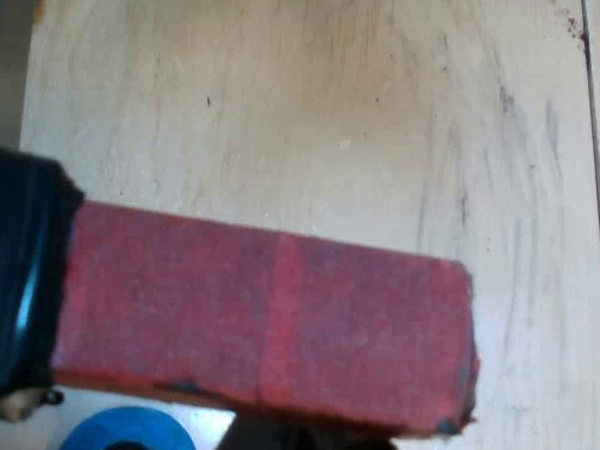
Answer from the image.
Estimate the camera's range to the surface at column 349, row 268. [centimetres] 7.9
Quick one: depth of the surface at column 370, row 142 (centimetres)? 31.1
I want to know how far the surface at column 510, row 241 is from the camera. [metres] 0.310
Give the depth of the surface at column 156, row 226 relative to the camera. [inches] 3.1
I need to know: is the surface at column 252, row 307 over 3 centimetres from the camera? Yes.
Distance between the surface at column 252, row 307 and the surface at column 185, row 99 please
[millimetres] 235
